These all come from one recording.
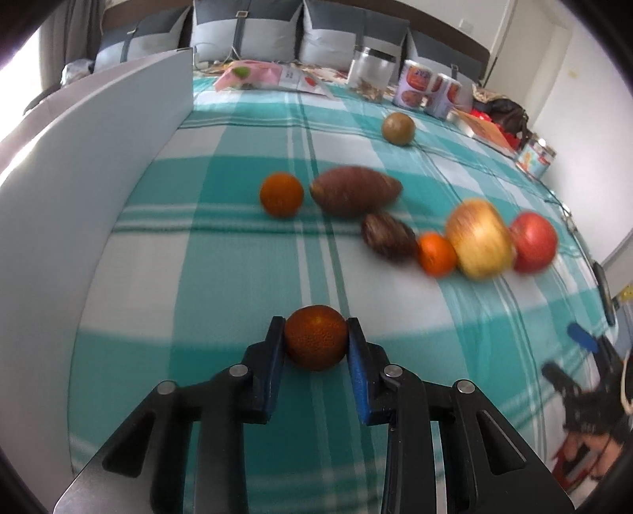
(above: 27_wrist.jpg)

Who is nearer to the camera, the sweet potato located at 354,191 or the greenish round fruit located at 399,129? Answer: the sweet potato
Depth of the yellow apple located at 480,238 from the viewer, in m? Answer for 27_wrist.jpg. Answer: approx. 0.145 metres
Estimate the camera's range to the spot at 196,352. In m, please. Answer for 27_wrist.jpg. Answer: approx. 0.112 metres
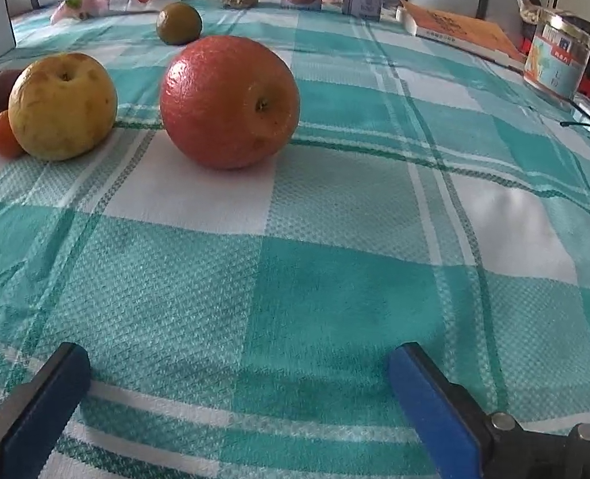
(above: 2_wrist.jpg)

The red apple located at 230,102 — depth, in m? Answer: approx. 0.138 metres
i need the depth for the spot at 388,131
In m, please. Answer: approx. 0.223 metres
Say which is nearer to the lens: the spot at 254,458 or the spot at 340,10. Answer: the spot at 254,458
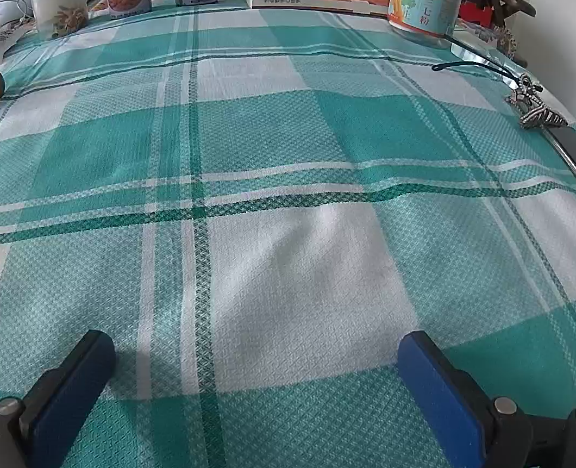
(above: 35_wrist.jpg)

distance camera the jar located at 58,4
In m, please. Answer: approx. 0.308 metres
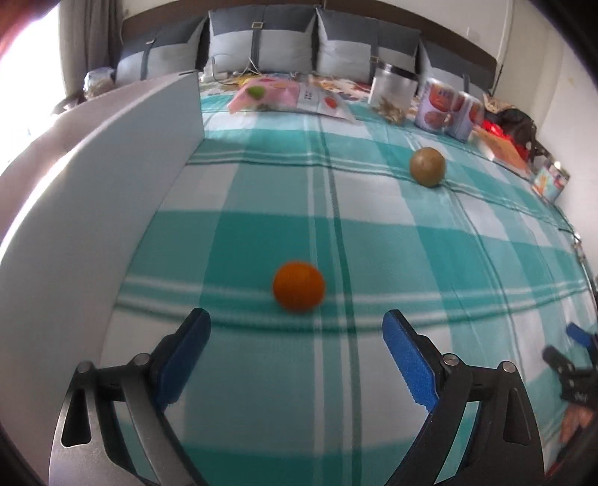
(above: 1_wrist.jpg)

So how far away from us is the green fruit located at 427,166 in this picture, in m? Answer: approx. 0.229 metres
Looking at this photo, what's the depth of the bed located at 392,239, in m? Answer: approx. 0.189 metres
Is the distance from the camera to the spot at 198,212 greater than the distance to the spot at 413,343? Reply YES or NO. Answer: YES
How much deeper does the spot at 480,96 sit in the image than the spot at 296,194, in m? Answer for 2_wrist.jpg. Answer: approx. 0.143 metres
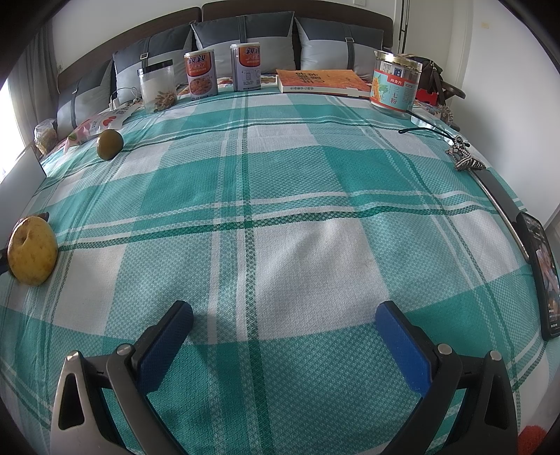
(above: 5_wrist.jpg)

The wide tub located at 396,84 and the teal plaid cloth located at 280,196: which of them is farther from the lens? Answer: the wide tub
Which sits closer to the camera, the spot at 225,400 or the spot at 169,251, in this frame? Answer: the spot at 225,400
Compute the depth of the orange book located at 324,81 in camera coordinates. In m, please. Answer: approx. 0.374 metres
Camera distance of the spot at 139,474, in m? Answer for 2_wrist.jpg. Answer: approx. 0.079 metres
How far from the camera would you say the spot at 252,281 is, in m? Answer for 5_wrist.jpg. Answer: approx. 0.122 metres
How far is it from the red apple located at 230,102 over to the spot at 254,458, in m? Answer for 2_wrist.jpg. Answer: approx. 0.132 metres
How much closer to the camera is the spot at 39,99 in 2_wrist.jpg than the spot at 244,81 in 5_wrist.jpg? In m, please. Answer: 0.239 metres
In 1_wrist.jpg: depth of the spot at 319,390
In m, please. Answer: approx. 0.116 metres
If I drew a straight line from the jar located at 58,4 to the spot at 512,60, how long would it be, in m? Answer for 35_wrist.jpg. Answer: approx. 1.324 metres
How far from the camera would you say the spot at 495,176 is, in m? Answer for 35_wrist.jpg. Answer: approx. 0.183 metres
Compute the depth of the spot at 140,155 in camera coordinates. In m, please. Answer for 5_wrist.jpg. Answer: approx. 0.225 metres
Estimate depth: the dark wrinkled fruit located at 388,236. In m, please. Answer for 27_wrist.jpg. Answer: approx. 0.153 metres
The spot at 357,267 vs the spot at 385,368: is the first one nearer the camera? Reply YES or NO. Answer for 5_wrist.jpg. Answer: NO
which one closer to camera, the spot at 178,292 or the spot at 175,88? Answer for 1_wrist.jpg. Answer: the spot at 178,292
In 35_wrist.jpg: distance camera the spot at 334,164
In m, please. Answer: approx. 0.172 metres
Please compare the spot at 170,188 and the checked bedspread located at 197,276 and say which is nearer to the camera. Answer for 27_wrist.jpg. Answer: the checked bedspread located at 197,276
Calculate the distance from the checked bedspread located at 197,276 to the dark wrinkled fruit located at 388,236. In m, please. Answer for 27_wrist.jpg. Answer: approx. 0.123 metres
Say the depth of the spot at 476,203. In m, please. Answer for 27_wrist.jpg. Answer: approx. 0.155 metres
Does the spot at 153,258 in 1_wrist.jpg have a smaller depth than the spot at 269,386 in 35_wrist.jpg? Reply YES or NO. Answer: NO
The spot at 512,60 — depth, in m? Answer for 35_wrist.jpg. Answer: approx. 0.894 metres
